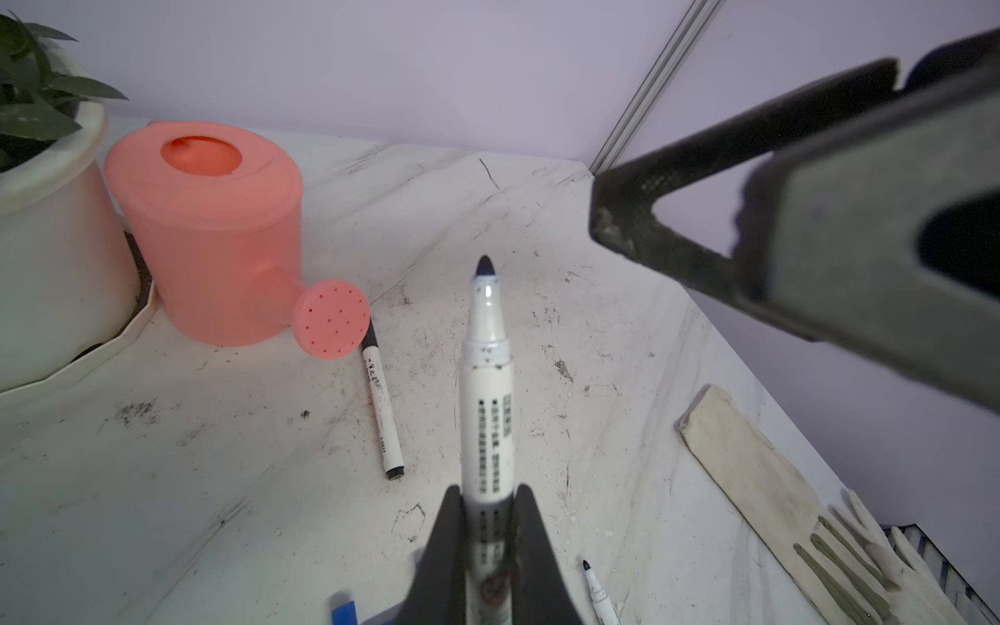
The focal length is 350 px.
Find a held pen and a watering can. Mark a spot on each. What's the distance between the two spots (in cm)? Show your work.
Held pen: pixel (485, 389), depth ≈ 8.1 cm
Watering can: pixel (217, 233), depth ≈ 19.4 cm
Difference across the image ≈ 15.9 cm
Depth difference = 19.4 - 8.1 = 11.3 cm
Total distance = √(difference across the image² + depth difference²) = √(15.9² + 11.3²) = 19.5 cm
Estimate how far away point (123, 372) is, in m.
0.238
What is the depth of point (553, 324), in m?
0.432
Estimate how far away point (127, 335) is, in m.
0.242
